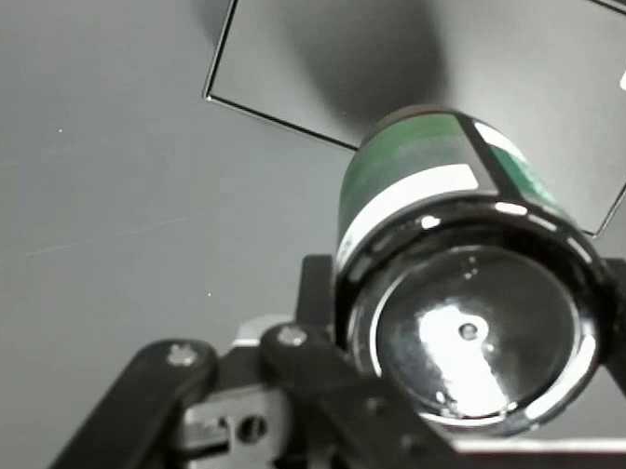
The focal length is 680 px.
As for point (308, 198) and the box seen at (525, 39), the farther away is point (308, 198).
The distance between the camera and point (275, 266) comes out to 42.6 cm.
Going straight from point (308, 198) to point (292, 363) covers 29.5 cm.
The estimated depth of point (145, 420) from the camera is 9.9 cm.
